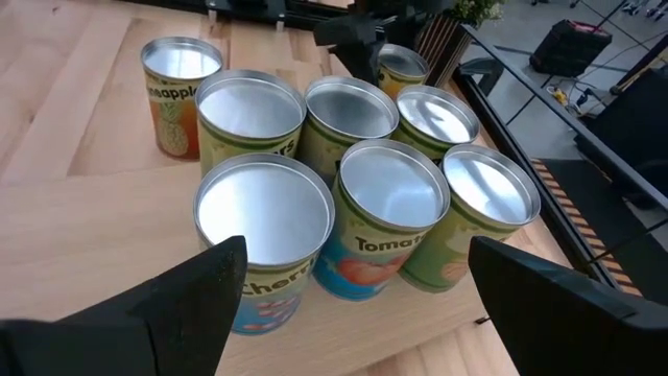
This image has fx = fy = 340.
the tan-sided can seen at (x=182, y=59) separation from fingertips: 27.5 cm
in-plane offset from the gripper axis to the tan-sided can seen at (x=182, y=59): 14.4 cm to the left, 6.0 cm up
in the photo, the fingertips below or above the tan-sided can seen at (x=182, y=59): below
